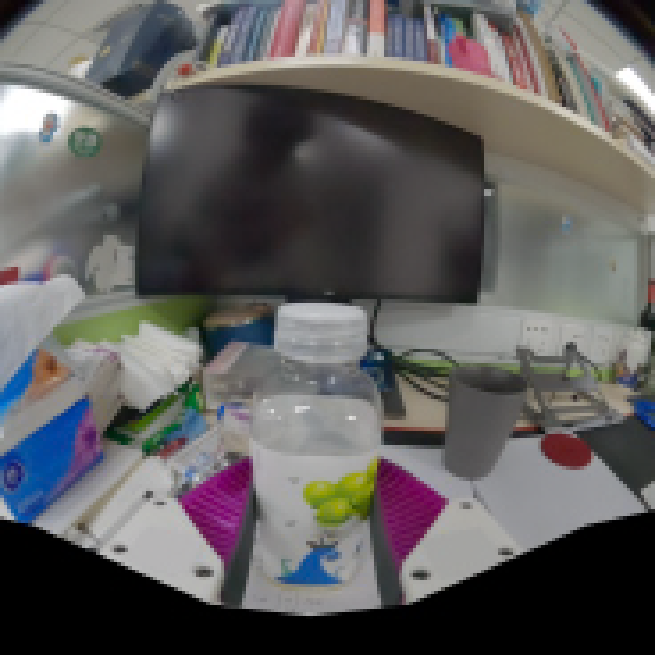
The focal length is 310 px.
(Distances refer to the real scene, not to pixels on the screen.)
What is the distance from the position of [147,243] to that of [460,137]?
0.538 metres

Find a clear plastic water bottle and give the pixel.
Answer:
(315, 453)

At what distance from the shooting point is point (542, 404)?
0.389 m

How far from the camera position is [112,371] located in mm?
246

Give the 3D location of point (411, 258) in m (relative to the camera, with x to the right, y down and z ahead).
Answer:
(0.131, -0.108, 0.466)

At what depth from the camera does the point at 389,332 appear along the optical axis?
0.586 m

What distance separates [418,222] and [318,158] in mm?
181

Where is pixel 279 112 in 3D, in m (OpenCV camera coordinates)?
(-0.065, -0.313, 0.367)

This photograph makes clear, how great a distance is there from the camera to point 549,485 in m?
0.230

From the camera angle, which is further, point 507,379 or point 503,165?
point 503,165

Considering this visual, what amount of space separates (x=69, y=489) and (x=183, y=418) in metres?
0.167

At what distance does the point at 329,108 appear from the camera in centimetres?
38.1

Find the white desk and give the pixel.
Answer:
[571, 489]

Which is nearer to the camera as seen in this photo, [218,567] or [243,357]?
[218,567]

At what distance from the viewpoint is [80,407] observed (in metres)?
0.189

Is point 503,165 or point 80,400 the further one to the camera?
point 503,165

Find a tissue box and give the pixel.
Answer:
[37,436]

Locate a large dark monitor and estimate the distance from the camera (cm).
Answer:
[311,194], 40.9 cm

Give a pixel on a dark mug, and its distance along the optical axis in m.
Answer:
[482, 418], 0.243 m

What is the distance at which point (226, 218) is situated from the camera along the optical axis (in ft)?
1.284

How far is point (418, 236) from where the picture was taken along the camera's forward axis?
46.0cm
